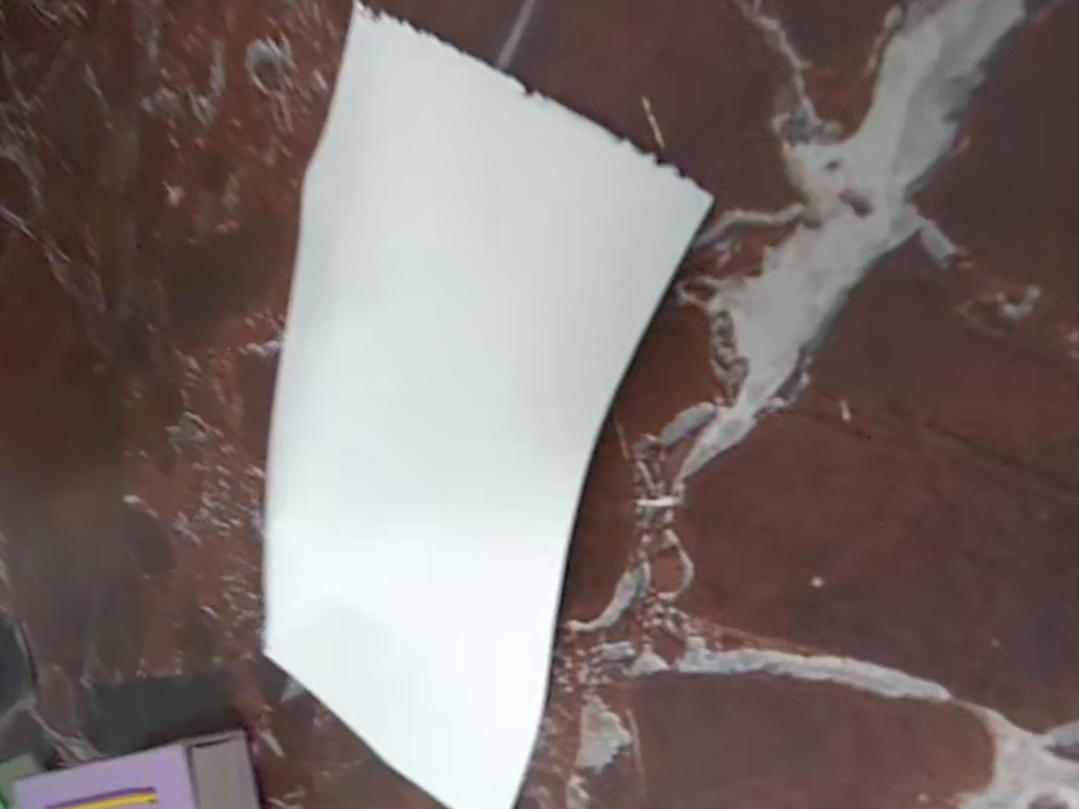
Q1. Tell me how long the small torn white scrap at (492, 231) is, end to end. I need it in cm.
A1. 12.5 cm

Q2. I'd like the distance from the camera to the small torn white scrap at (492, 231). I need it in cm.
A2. 17.5 cm

